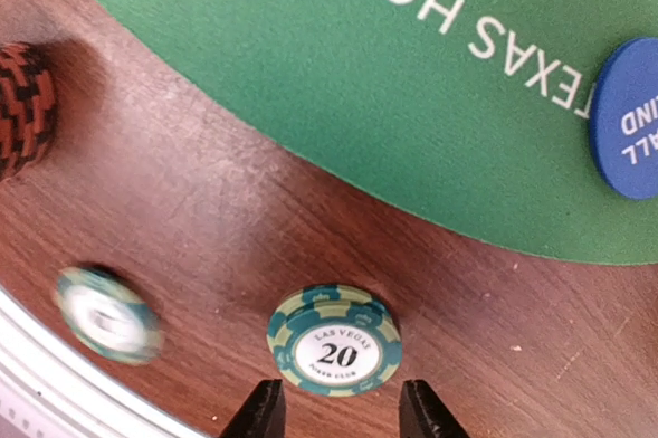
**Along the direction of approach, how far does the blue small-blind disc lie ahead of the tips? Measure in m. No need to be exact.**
The fingertips would come level with the blue small-blind disc after a forward move of 0.02 m.

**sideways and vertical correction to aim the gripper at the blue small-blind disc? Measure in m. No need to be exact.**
Before approaching the blue small-blind disc, the arm must first move 0.08 m right and 0.08 m up.

